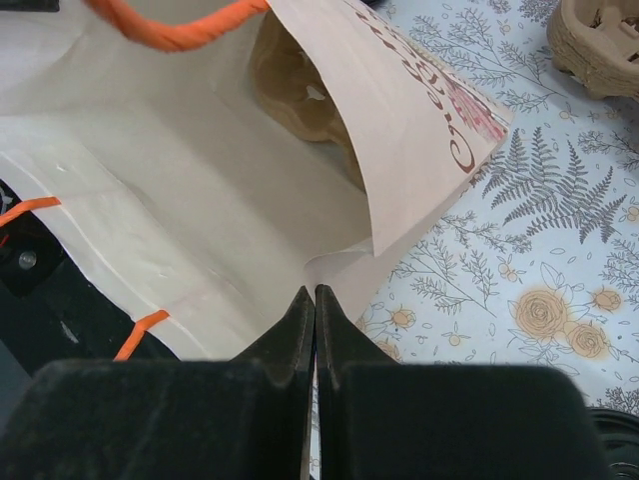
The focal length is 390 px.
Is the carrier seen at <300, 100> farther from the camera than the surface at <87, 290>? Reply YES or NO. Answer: NO
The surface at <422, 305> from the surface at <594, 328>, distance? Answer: ~143 mm
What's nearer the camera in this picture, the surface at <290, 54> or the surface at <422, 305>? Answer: the surface at <290, 54>
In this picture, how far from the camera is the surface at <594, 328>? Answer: ~327 mm
